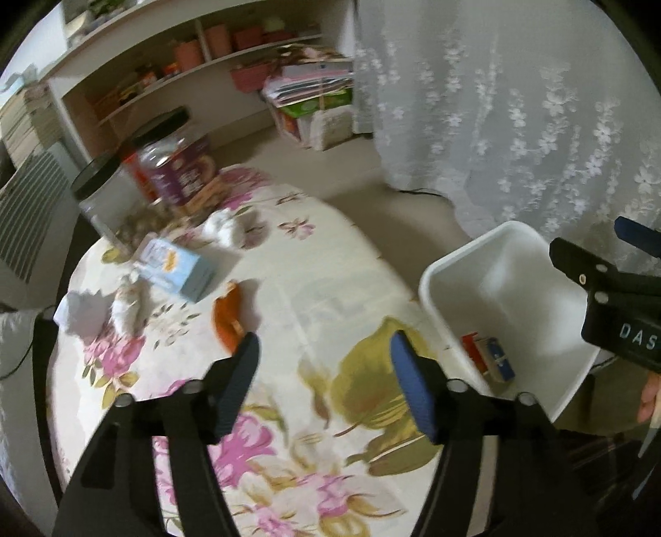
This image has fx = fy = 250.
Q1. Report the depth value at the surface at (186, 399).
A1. 6.5 cm

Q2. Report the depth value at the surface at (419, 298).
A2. 25.5 cm

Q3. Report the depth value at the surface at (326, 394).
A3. 20.6 cm

